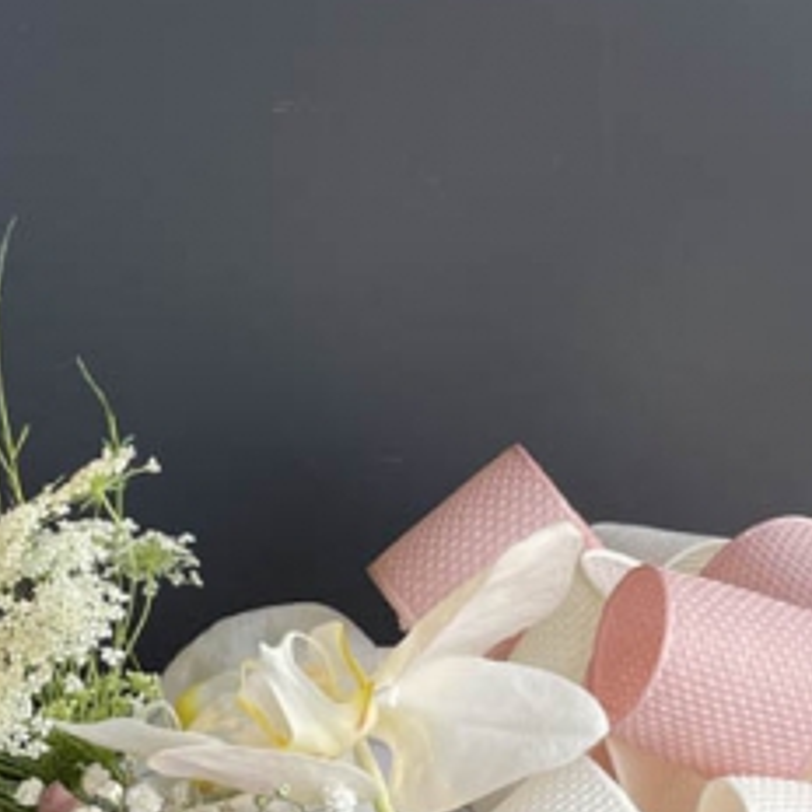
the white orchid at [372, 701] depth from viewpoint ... 32 inches
